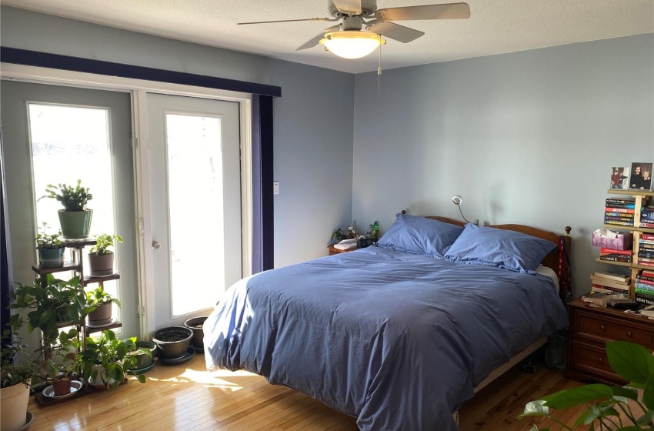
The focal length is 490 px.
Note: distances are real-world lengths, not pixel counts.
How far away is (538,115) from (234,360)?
2952 mm

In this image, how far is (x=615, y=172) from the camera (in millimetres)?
3396

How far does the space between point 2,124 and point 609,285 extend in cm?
413

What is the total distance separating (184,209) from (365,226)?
6.53 feet

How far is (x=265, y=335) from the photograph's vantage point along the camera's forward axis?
294cm

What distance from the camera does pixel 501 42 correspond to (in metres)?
3.63

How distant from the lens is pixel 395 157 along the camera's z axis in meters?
4.80

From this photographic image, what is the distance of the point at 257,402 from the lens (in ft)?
10.1

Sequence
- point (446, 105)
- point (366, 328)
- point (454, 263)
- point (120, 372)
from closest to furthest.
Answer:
point (366, 328)
point (120, 372)
point (454, 263)
point (446, 105)

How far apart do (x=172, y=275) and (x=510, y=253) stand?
2606 mm

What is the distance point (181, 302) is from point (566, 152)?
3.27 meters

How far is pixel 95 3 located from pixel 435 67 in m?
2.85

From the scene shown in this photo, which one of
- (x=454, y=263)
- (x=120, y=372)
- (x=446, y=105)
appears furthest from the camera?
(x=446, y=105)

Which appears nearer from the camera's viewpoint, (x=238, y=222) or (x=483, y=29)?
(x=483, y=29)

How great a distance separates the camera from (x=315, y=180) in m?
4.78

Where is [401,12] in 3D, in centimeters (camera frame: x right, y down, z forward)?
(33, -90, 215)

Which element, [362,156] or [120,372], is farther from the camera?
[362,156]

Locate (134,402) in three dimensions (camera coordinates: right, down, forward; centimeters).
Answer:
(-122, 118, 307)

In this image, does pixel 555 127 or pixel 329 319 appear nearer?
pixel 329 319

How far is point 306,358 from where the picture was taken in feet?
8.89

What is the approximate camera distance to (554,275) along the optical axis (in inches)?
141

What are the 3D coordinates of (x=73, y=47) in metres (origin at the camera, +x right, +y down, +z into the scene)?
(-1.64, -1.08, 3.13)

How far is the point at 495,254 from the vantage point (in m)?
3.60
